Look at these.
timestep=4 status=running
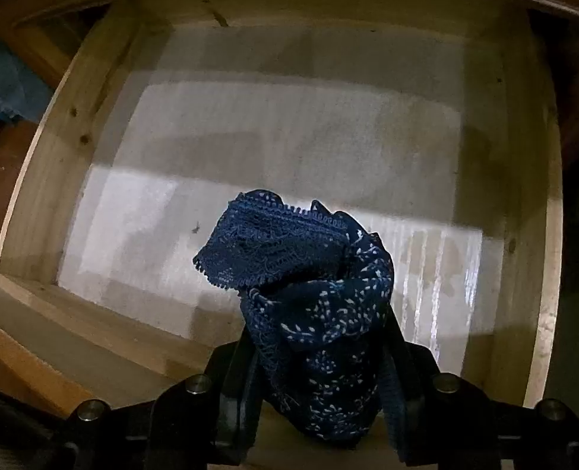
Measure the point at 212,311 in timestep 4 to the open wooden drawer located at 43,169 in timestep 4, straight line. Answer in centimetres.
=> 18.5 cm.
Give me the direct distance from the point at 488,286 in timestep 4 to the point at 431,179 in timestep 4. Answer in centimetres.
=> 8.4 cm.
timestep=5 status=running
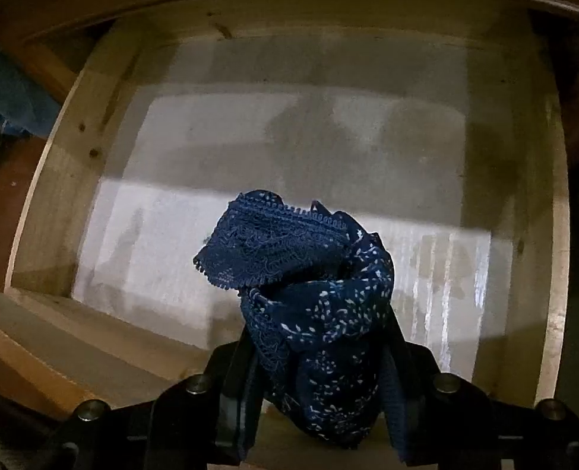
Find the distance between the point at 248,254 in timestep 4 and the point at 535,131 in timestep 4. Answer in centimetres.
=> 19.1 cm.
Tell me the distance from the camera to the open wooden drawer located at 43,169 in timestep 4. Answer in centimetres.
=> 25.3 cm.
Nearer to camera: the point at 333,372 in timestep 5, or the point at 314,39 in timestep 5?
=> The point at 333,372 in timestep 5.
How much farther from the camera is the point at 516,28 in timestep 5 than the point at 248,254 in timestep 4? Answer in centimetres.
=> 11.2 cm.
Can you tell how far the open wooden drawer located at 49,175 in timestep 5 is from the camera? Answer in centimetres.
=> 25.8 cm.
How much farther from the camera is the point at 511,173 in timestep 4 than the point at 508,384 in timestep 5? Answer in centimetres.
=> 4.8 cm.
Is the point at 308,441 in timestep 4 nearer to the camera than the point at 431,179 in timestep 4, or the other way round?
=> The point at 308,441 in timestep 4.
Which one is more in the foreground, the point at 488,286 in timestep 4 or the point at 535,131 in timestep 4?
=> The point at 535,131 in timestep 4.
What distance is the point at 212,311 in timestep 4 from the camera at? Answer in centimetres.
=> 25.1 cm.
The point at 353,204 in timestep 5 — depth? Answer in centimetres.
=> 25.1 cm.
